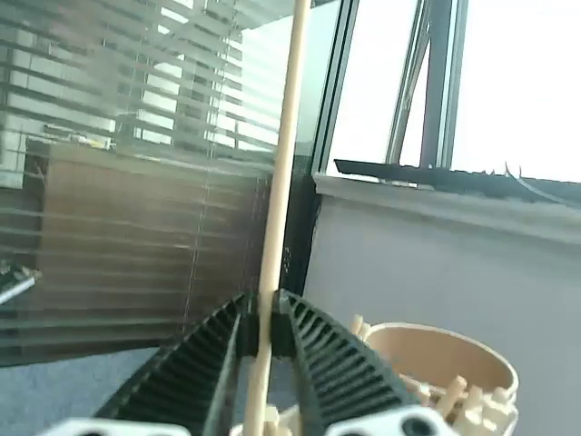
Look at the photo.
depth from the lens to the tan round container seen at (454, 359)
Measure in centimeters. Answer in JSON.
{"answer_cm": 22.0}

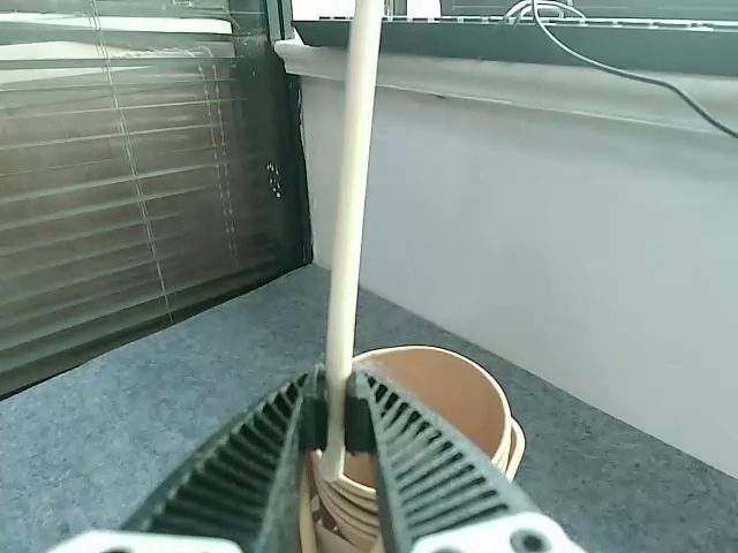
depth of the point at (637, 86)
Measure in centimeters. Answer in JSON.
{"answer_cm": 30.2}

